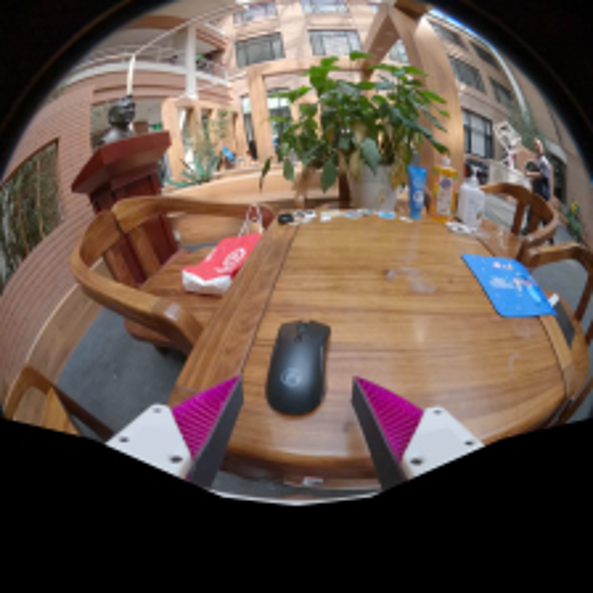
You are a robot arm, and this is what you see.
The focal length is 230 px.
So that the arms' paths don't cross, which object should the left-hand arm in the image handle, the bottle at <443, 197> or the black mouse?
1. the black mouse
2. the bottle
1
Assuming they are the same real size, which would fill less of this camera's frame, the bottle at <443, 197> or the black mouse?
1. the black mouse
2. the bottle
2
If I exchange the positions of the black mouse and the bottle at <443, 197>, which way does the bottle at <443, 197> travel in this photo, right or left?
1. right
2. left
2
